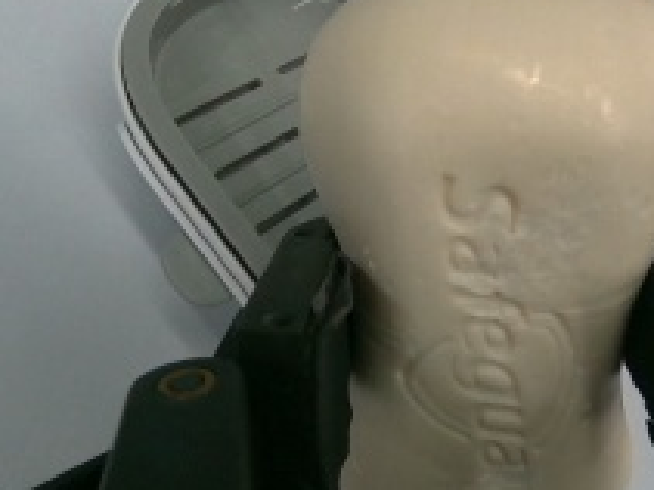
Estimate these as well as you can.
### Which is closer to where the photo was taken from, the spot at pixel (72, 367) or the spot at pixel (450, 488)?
The spot at pixel (450, 488), I think.

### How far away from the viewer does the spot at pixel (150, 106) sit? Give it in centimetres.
It's roughly 15.3 cm from the lens.

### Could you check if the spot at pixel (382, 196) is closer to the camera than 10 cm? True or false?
True.

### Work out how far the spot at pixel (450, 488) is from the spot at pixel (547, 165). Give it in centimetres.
Roughly 4.7 cm in a straight line.

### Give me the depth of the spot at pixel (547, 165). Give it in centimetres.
Estimated at 7.2 cm.

